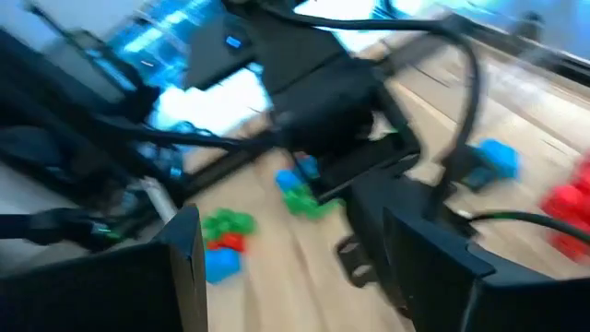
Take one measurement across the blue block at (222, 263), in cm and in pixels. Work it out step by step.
Actual span ≈ 5.2 cm
Edges: (221, 248), (223, 278)
Span in the image = √((223 - 221)² + (278 - 248)²) = 30 px
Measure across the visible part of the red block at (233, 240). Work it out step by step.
Actual span ≈ 4.4 cm
Edges: (221, 237), (245, 244)
Span in the image = √((245 - 221)² + (244 - 237)²) = 25 px
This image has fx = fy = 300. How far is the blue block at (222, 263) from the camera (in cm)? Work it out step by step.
Distance from the camera = focal length · actual span / span in the image = 300 · 5.2 / 30 = 52.0 cm
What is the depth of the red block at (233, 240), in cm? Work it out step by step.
Distance from the camera = focal length · actual span / span in the image = 300 · 4.4 / 25 = 52.8 cm
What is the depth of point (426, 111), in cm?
55.2
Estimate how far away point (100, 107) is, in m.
2.339
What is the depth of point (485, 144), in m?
0.394
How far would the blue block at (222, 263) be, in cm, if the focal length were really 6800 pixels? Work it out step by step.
Distance from the camera = focal length · actual span / span in the image = 6800 · 5.2 / 30 = 1178.7 cm
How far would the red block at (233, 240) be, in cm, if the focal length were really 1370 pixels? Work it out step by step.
Distance from the camera = focal length · actual span / span in the image = 1370 · 4.4 / 25 = 241.1 cm
